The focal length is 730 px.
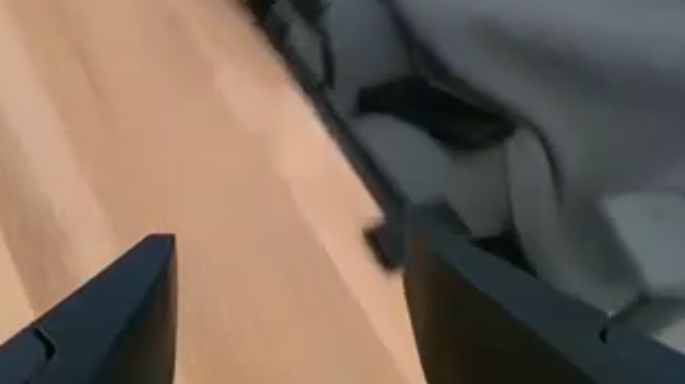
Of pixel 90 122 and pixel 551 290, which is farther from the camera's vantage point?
pixel 90 122

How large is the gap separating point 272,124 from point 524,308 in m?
0.32

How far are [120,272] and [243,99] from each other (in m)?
0.31

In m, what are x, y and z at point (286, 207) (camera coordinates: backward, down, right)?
(-0.361, 0.007, -0.029)

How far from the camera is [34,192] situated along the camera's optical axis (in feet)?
1.01

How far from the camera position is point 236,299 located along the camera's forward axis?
323mm

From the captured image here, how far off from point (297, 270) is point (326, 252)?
0.065ft

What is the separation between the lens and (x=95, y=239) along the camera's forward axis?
0.31 m

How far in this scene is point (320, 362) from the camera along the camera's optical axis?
324 mm

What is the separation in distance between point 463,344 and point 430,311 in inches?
0.40

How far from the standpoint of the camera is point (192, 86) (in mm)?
380

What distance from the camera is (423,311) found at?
4.02 inches

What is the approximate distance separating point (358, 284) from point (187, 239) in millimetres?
84

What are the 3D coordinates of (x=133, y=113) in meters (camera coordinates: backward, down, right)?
(-0.354, -0.039, -0.105)

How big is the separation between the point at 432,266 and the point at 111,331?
0.04 m

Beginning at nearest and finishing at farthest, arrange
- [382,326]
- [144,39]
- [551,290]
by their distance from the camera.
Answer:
[551,290]
[382,326]
[144,39]

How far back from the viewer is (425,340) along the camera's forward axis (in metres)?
0.10

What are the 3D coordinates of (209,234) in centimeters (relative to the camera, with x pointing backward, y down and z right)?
(-33.5, 2.0, -6.2)

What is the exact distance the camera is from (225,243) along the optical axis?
0.34 metres

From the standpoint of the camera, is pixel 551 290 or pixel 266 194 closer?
pixel 551 290

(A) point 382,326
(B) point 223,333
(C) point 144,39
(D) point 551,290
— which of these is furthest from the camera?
(C) point 144,39

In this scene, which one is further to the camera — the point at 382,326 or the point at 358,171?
the point at 358,171

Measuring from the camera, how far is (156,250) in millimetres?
96
